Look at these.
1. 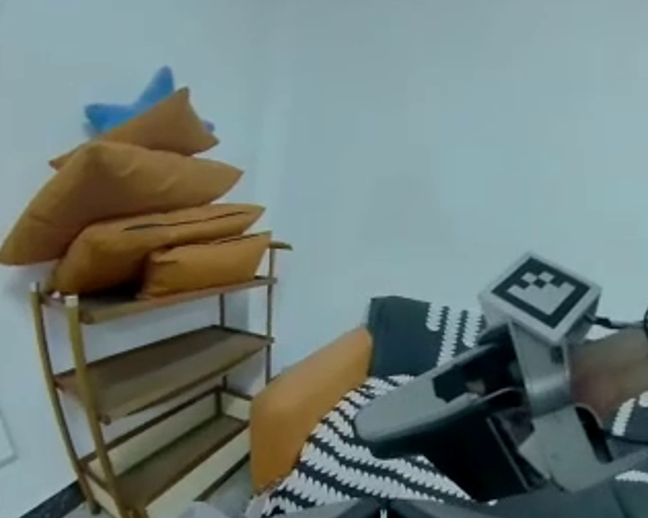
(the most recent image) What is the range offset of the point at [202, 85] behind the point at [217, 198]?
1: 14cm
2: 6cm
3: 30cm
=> 1
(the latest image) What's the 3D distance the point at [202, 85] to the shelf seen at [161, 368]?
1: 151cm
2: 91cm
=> 2
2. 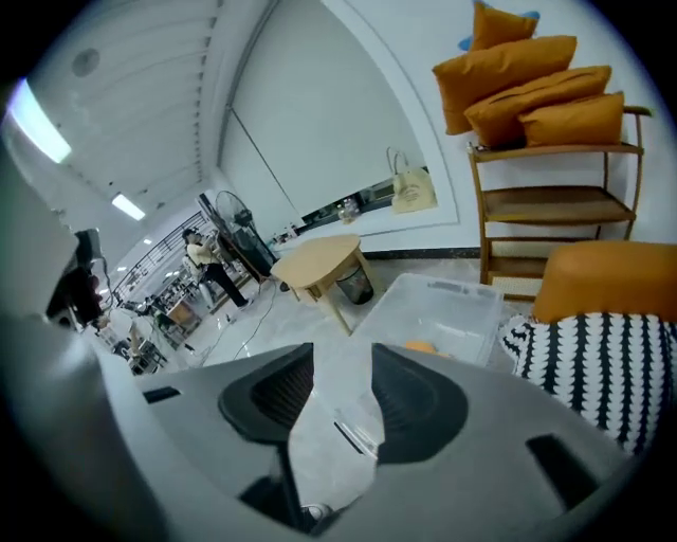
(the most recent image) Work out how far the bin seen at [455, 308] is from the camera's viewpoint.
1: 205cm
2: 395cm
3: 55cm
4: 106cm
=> 3
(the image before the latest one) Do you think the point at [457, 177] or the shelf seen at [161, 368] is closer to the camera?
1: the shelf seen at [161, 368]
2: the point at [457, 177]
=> 1
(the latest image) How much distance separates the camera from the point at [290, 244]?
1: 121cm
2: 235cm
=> 2
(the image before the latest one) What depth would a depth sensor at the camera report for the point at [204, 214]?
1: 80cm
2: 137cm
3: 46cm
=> 1
